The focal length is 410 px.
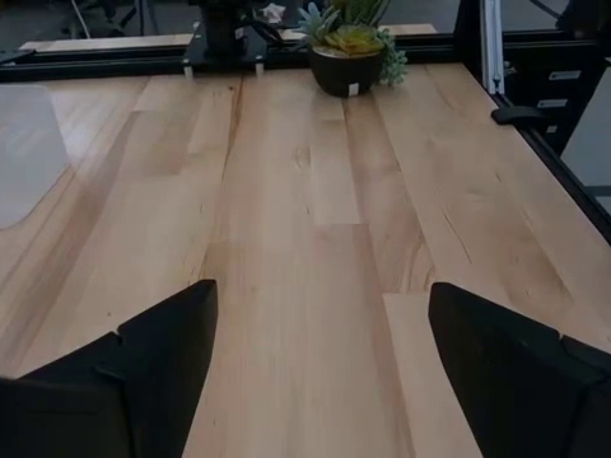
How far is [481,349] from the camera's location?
8.3cm

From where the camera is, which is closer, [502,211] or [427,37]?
[502,211]

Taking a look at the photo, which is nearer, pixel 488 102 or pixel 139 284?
pixel 139 284

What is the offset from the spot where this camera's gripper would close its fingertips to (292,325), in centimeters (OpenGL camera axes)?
(-1.7, -5.0, -19.1)

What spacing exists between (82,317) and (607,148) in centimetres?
234.1

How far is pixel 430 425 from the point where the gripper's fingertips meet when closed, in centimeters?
18.3

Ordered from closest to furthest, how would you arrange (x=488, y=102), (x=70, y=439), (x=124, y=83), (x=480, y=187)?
(x=70, y=439) < (x=480, y=187) < (x=488, y=102) < (x=124, y=83)

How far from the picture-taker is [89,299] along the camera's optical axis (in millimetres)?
318

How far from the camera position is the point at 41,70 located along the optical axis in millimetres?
639

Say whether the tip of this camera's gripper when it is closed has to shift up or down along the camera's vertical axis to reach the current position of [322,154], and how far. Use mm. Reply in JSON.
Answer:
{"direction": "up", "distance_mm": 104}

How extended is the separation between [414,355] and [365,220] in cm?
14.0

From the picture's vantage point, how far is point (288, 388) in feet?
0.870

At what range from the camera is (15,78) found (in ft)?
2.111

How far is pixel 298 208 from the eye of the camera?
0.399 m

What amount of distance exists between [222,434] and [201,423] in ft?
0.050

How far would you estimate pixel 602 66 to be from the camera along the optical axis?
0.678 m

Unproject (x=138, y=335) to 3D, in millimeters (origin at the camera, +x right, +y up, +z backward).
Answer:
(-30, -19, -73)

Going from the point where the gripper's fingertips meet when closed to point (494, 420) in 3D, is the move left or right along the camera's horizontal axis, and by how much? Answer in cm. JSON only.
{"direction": "right", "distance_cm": 3.0}

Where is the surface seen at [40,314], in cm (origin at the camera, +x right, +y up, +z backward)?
(-20.4, -6.6, -30.7)

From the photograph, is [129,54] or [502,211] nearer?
[502,211]

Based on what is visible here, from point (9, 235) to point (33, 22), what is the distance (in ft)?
12.644

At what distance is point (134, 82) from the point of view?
62.7cm

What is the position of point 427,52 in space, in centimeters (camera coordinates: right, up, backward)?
(19.2, 27.9, -65.8)

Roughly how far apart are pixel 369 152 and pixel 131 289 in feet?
0.955

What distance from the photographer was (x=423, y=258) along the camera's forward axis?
1.145ft

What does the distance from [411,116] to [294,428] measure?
41.4 centimetres

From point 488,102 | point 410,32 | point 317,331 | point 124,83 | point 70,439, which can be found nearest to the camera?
point 70,439
